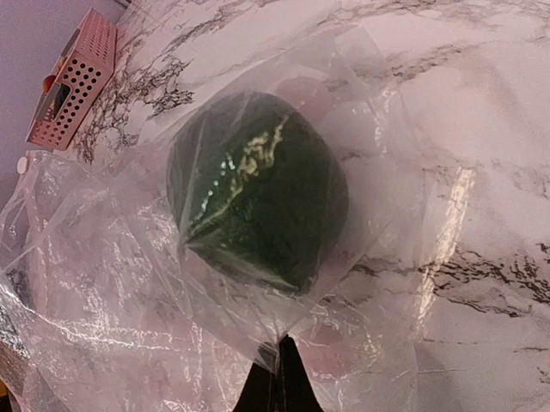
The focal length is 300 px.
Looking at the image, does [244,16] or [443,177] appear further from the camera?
[244,16]

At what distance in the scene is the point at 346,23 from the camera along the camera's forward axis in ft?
0.504

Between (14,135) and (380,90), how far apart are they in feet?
2.606

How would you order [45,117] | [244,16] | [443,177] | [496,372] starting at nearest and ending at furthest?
[496,372] < [443,177] < [244,16] < [45,117]

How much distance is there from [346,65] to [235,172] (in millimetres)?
100

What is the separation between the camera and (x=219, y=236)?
0.288 feet

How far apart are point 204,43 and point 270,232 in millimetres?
232

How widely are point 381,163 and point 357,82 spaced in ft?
0.155

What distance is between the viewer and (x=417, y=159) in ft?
0.369

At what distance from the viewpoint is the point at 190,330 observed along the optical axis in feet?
0.517

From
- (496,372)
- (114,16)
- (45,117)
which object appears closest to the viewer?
(496,372)

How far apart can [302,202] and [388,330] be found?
6.1cm

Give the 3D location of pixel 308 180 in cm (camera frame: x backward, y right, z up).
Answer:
(-9.7, 1.3, 0.8)

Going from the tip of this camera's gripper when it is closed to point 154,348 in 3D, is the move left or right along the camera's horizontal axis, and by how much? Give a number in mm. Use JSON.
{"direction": "left", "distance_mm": 76}

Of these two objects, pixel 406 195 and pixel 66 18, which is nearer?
pixel 406 195

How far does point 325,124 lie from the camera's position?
144 millimetres

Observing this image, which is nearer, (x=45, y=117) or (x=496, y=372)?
(x=496, y=372)

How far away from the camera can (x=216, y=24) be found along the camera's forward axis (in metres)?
0.245

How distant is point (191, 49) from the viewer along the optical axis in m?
0.258

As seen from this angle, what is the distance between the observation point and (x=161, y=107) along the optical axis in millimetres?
255

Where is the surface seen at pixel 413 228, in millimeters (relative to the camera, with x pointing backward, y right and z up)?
(-107, 57, -10)

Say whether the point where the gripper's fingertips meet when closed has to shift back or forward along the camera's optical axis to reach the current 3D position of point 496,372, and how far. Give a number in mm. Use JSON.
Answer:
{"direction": "back", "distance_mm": 22}

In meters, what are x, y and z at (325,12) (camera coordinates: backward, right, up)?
(-0.167, 0.038, 0.127)

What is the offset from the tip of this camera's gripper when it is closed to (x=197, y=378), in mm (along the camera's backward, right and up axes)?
(-52, -41, -47)

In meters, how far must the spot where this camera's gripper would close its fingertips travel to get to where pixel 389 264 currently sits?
0.057

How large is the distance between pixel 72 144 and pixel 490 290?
57.2 centimetres

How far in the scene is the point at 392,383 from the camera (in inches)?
3.68
